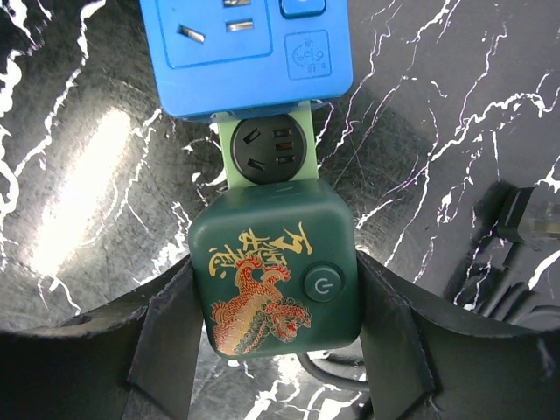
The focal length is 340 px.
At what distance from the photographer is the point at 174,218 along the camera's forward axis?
0.199 m

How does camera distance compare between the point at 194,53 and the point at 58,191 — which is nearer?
the point at 194,53

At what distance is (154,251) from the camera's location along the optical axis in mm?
202

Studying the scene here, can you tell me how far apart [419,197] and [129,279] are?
18.4cm

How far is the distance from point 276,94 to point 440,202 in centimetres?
15.0

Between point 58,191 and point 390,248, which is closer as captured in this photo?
point 58,191

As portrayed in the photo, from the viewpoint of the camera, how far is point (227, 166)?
0.585 ft

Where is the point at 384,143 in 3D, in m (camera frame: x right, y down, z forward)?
(0.060, -0.042, 0.203)

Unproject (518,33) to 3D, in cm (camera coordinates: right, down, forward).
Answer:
(13.8, -10.5, 19.9)

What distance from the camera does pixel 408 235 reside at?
8.62 inches

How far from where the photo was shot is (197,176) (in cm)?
19.5

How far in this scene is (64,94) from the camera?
177 millimetres

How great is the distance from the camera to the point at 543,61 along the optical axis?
0.204 metres

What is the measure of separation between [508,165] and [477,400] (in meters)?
0.203

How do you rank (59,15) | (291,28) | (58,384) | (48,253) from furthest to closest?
(48,253) → (59,15) → (291,28) → (58,384)

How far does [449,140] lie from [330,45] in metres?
0.131

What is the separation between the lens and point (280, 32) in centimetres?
10.8

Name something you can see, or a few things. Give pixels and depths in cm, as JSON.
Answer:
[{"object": "dark green block", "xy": [263, 227], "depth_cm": 11.6}]
